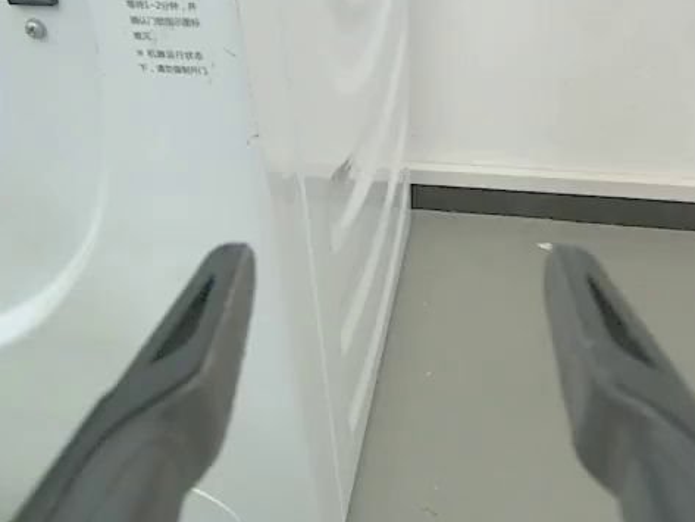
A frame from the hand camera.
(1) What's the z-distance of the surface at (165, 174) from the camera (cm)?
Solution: The camera is 33.5 centimeters from the surface at (165, 174).
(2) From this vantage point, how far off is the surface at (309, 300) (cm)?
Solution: Around 42.5 centimeters.
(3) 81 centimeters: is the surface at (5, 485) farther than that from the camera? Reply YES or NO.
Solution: NO
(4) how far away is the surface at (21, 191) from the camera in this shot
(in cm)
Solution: I'd say 39.3 centimeters.
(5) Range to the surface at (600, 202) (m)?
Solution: Somewhere near 0.881 meters.
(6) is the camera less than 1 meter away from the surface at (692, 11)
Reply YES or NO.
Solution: YES
